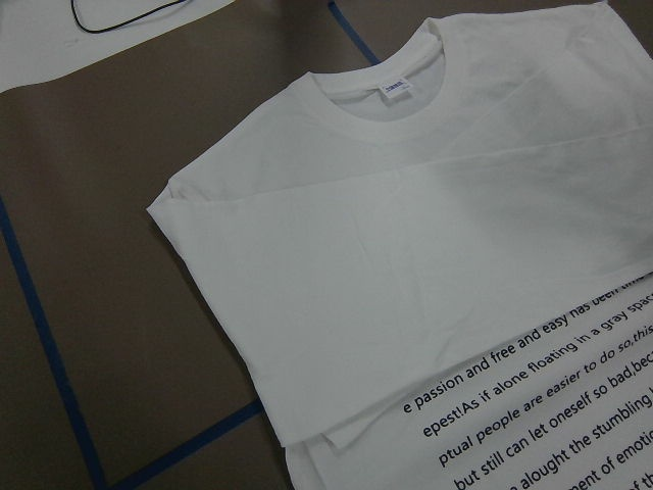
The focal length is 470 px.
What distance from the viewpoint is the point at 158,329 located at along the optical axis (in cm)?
39.7

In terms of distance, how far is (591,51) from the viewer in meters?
0.513

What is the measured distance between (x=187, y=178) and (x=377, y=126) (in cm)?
19.3

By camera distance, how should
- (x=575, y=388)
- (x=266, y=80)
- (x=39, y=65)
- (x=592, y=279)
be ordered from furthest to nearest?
(x=39, y=65) > (x=266, y=80) > (x=592, y=279) > (x=575, y=388)

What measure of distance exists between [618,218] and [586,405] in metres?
0.172

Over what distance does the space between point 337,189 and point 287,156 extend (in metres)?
0.060

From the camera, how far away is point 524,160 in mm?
459

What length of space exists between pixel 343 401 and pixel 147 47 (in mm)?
425

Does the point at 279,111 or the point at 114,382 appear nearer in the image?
the point at 114,382

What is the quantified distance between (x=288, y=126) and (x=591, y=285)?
0.315m

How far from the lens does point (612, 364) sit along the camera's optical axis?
0.383 m

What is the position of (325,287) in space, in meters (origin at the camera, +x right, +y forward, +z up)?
(-0.001, 0.409, -0.034)

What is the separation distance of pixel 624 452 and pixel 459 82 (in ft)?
1.208

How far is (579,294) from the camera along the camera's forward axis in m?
0.405

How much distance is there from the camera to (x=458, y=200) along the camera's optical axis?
44.2 cm

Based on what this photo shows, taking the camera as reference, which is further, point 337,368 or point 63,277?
point 63,277

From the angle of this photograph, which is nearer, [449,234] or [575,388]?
[575,388]

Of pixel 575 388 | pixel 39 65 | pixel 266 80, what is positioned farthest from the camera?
pixel 39 65

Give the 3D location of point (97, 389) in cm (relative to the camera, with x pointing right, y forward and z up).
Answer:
(-18.3, 37.8, -11.3)

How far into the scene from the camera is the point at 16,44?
658 millimetres

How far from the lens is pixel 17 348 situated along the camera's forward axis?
1.284ft

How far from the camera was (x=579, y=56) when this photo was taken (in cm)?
51.0

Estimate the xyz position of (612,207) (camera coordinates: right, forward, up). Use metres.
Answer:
(0.262, 0.435, 0.037)
